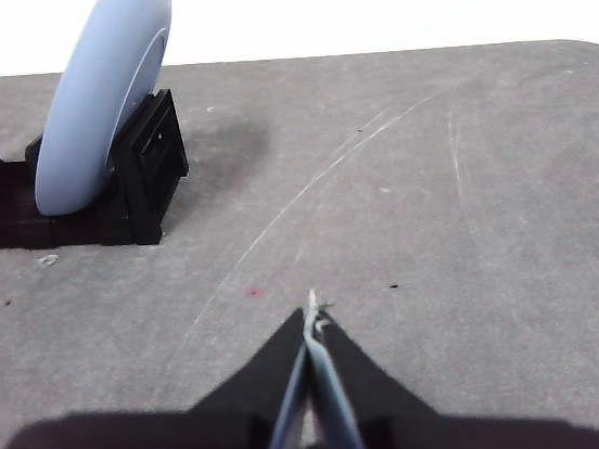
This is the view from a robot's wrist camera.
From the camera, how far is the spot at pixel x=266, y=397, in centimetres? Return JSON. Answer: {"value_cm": 8.3}
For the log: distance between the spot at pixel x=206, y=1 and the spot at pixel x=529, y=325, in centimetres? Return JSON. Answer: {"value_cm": 62.2}
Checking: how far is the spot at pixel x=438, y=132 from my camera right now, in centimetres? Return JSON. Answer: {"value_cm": 49.7}
